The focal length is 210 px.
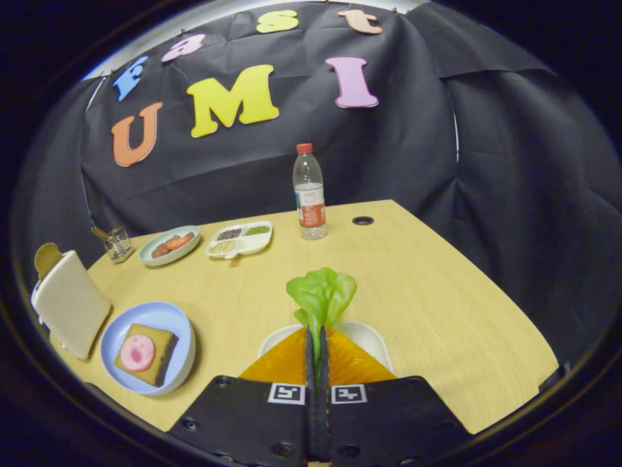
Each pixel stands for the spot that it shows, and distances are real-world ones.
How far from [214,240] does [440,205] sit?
88.6cm

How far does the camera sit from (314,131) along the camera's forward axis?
68.4cm

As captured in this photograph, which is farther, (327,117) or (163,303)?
(327,117)

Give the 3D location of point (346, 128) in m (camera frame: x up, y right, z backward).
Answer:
(0.452, 0.125, -0.683)

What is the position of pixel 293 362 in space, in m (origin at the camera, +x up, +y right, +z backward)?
(-0.078, -0.011, -0.090)

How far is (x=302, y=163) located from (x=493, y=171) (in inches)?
26.11

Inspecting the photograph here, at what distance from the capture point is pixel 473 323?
0.577ft

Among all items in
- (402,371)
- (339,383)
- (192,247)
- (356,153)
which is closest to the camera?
(339,383)

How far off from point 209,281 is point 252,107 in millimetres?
698

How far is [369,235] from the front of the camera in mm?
465

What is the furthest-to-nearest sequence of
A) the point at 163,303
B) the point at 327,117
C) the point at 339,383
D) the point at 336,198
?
1. the point at 336,198
2. the point at 327,117
3. the point at 163,303
4. the point at 339,383

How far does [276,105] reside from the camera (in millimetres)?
627

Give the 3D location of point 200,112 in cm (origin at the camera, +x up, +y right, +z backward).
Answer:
(55.1, -45.1, -59.8)

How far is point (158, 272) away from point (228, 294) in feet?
0.867

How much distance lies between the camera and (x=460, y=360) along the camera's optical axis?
0.438 feet

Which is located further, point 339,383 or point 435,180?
point 435,180

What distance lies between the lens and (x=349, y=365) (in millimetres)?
85

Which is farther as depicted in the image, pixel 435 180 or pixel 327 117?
pixel 435 180

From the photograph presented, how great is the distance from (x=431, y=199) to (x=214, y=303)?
0.894 m

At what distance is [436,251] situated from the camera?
1.157 ft

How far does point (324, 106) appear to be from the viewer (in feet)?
2.077

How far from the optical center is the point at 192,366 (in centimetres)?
17.3

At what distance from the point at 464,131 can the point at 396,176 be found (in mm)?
383
